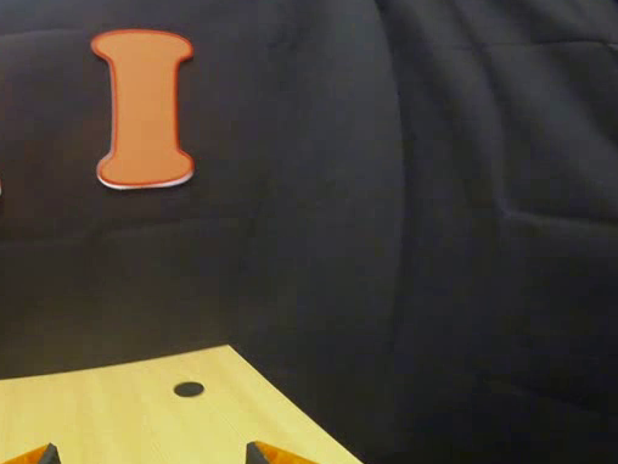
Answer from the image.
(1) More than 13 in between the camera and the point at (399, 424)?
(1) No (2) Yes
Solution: (2)
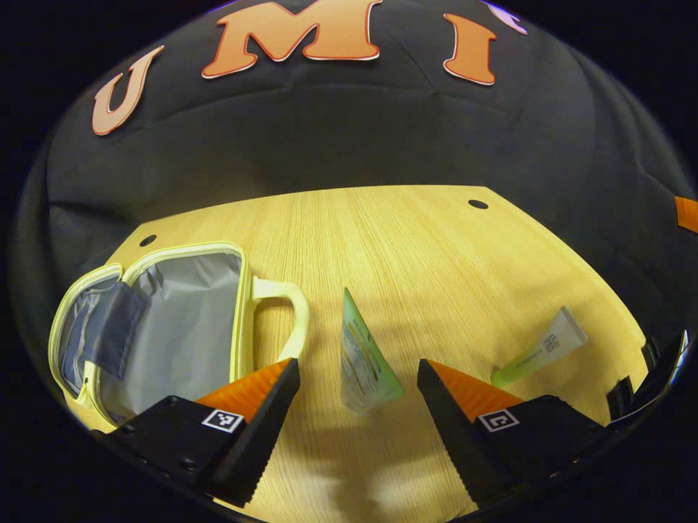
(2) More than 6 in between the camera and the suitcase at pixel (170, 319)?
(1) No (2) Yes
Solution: (2)
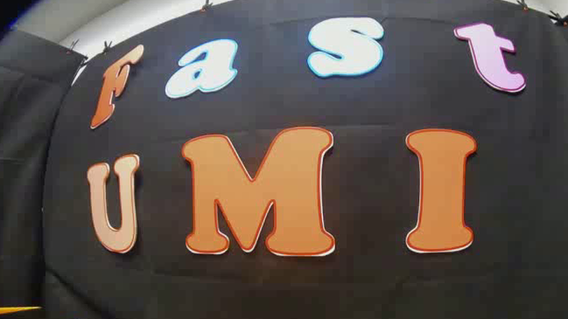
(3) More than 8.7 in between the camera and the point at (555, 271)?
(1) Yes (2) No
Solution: (1)
